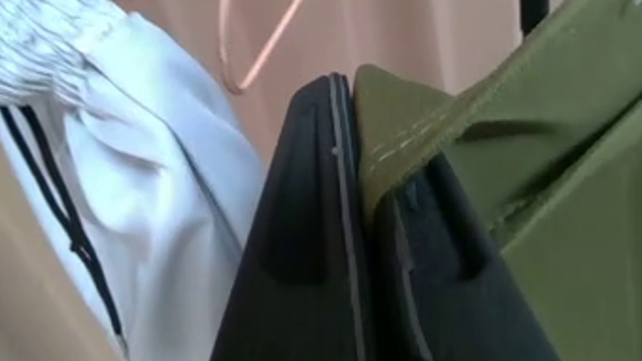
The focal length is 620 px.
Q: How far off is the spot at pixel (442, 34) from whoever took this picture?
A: Roughly 0.868 m
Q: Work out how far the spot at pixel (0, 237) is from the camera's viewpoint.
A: Roughly 0.648 m
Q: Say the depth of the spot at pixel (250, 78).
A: Roughly 0.739 m
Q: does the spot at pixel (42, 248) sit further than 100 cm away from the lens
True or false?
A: False
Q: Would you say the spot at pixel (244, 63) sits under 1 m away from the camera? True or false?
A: True
